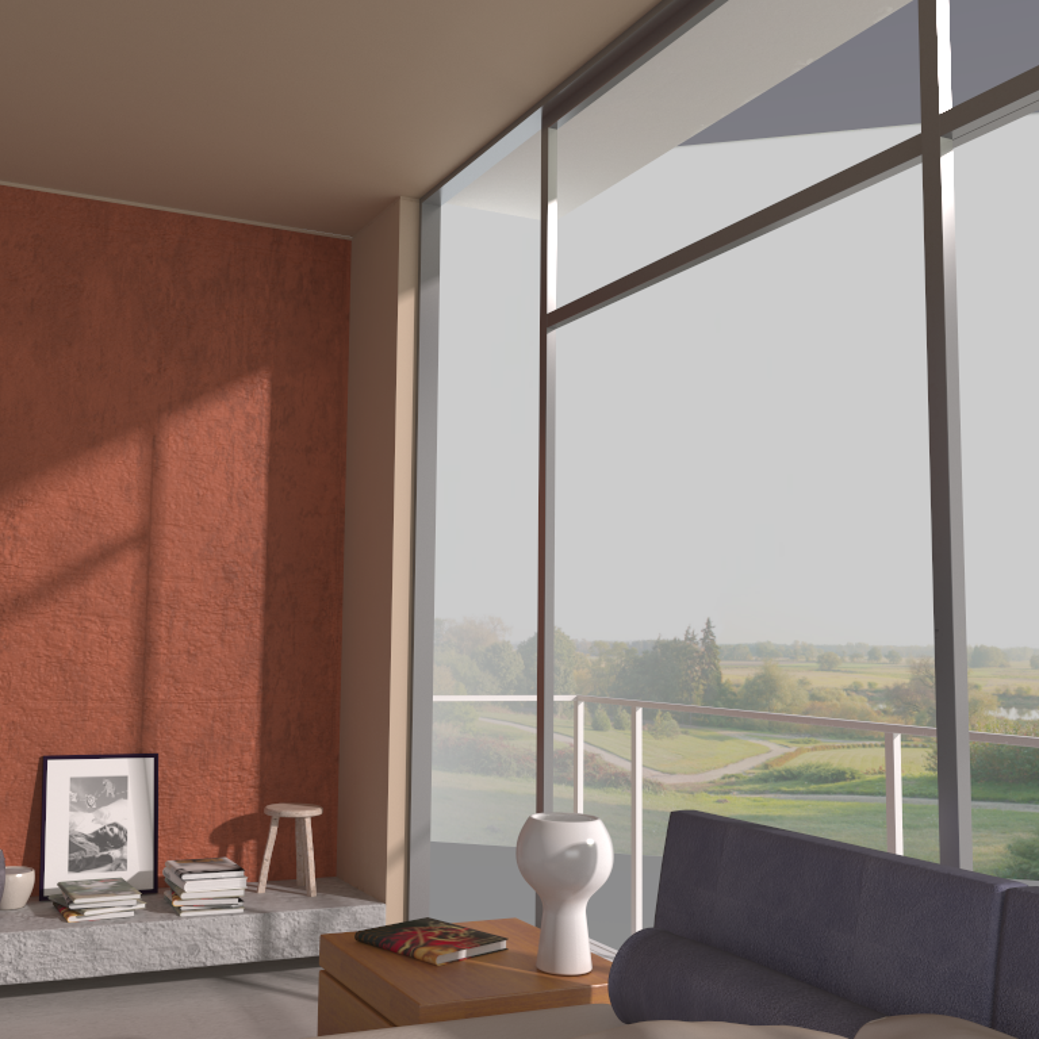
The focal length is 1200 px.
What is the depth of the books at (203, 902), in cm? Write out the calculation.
Endpoints: (164, 897), (243, 905)
Physical size ~ 30.7 cm
Size in pixels = sqrt((243 - 164)**2 + (905 - 897)**2) = 79 px
Distance = focal length * physical size / size in pixels = 1200 * 30.7 / 79 = 466.3 cm
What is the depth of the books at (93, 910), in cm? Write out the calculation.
Endpoints: (51, 901), (145, 907)
Physical size ~ 35.7 cm
Size in pixels = sqrt((145 - 51)**2 + (907 - 901)**2) = 94 px
Distance = focal length * physical size / size in pixels = 1200 * 35.7 / 94 = 455.7 cm
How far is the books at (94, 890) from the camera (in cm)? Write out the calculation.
Endpoints: (63, 895), (138, 890)
Physical size ~ 28.6 cm
Size in pixels = sqrt((138 - 63)**2 + (895 - 890)**2) = 75 px
Distance = focal length * physical size / size in pixels = 1200 * 28.6 / 75 = 457.6 cm
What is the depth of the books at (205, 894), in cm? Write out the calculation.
Endpoints: (168, 887), (246, 888)
Physical size ~ 30.0 cm
Size in pixels = sqrt((246 - 168)**2 + (888 - 887)**2) = 78 px
Distance = focal length * physical size / size in pixels = 1200 * 30.0 / 78 = 461.5 cm
